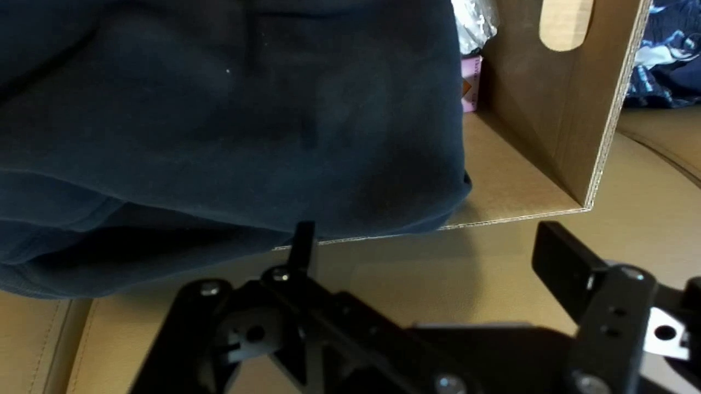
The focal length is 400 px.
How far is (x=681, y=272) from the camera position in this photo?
330mm

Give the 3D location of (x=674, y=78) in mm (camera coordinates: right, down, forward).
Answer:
(462, -173, 577)

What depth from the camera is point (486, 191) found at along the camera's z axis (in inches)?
12.86

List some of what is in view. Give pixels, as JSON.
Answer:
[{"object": "cloth", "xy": [274, 126]}]

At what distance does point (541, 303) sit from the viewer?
0.287 m

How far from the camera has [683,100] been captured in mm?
577

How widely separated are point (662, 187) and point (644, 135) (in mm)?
120

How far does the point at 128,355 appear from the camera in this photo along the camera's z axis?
0.266m

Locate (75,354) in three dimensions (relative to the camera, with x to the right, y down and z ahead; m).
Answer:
(-0.188, 0.106, 0.273)

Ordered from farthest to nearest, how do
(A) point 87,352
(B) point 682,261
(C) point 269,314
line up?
(B) point 682,261 > (A) point 87,352 > (C) point 269,314

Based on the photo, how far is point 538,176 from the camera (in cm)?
33.5

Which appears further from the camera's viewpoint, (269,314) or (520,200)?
(520,200)

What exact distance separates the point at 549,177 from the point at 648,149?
24.6cm

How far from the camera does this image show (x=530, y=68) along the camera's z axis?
35.1 cm

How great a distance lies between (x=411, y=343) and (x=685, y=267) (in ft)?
1.202

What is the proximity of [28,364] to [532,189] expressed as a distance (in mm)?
376

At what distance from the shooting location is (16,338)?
0.889 feet
